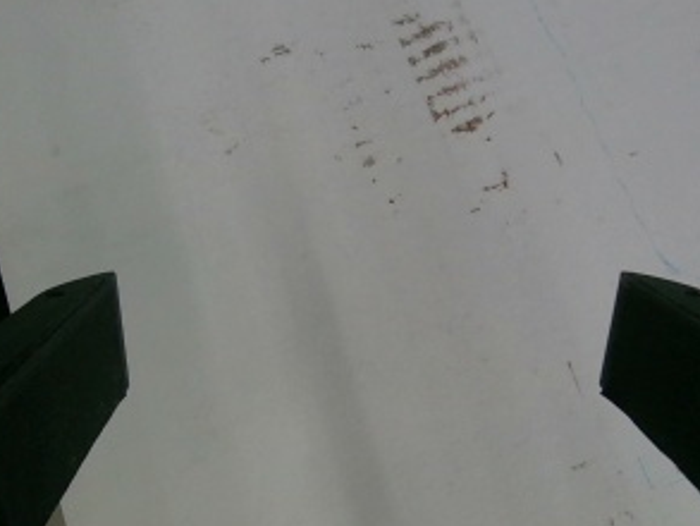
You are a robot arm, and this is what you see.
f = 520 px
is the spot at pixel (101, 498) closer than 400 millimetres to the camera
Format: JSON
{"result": true}
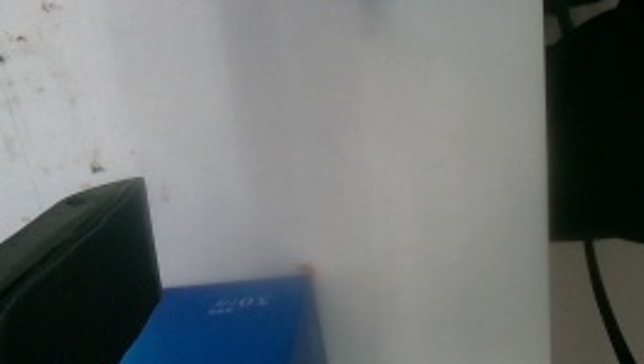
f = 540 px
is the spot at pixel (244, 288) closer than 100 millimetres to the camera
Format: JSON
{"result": false}
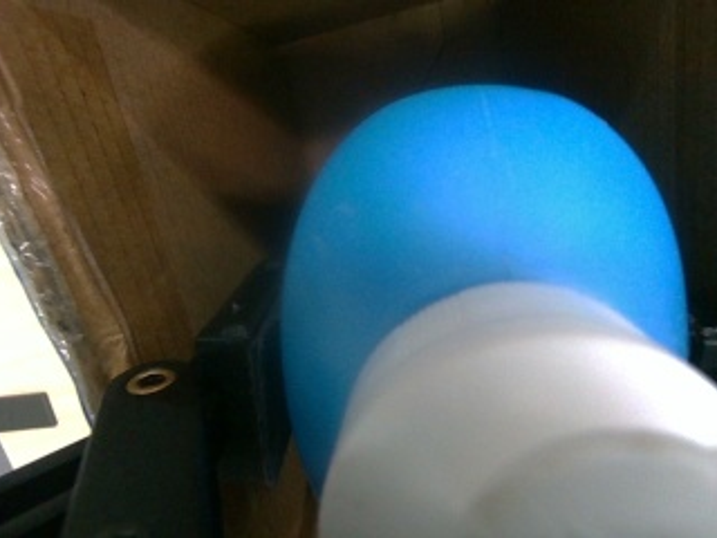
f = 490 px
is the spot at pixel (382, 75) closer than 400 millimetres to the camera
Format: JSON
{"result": true}
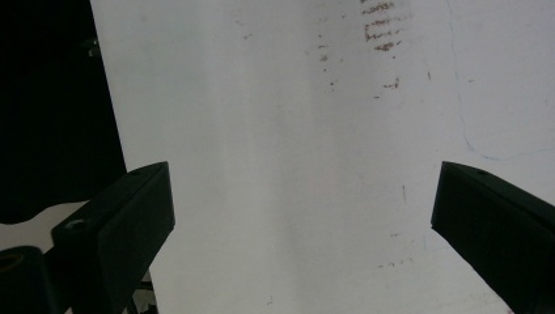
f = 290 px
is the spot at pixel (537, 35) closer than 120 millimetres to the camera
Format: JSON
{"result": false}
